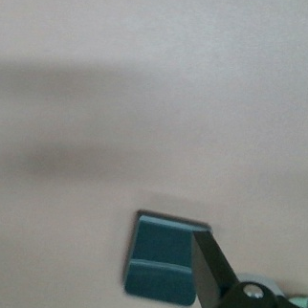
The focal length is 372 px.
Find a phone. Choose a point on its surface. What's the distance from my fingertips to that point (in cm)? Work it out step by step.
Where the fingertips would meet: at (83, 238), depth ≈ 16.4 cm
Phone: at (161, 257), depth ≈ 35.7 cm
Forward = object depth - fingertip depth = 35.7 - 16.4 = 19.3 cm
Right of the fingertips ≈ 6.3 cm
Down from the fingertips ≈ 8.9 cm
Distance = √(forward² + right² + down²) = √(19.3² + 6.3² + 8.9²) = 22.2 cm
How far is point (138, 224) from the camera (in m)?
0.36
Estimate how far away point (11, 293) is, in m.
0.38
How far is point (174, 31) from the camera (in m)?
0.34
